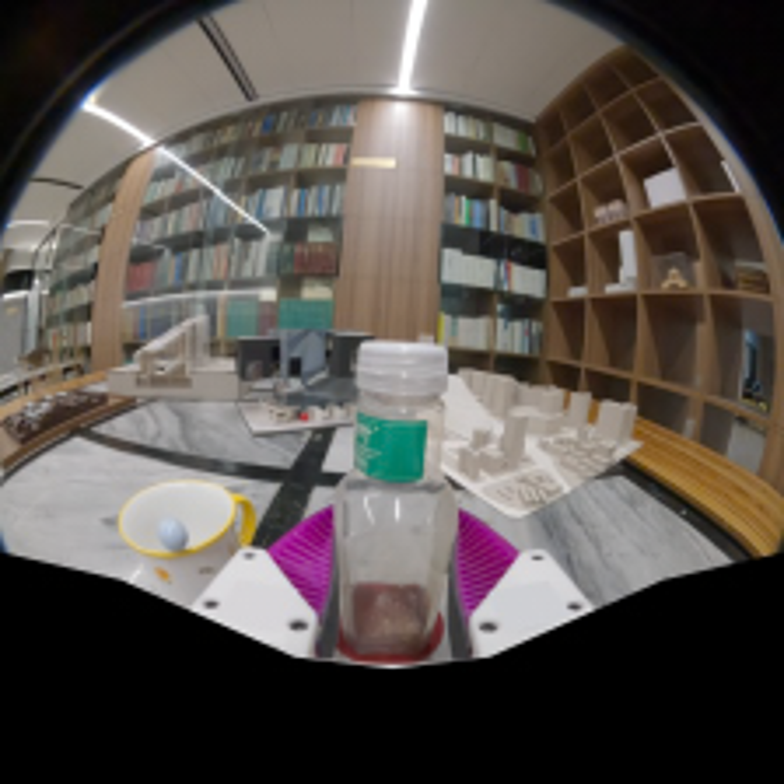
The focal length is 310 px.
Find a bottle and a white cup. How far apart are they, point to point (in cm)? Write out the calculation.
Bottle: pixel (397, 516), depth ~ 12.4 cm
White cup: pixel (208, 512), depth ~ 19.7 cm
Offset in the image plane ~ 15.6 cm
Depth offset = 19.7 - 12.4 = 7.3 cm
Straight-line distance = sqrt(offset in the image plane**2 + depth offset**2) = sqrt(15.6**2 + 7.3**2) = 17.2 cm
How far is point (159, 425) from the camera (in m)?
0.55
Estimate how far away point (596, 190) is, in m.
1.51
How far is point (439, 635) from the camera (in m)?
0.17
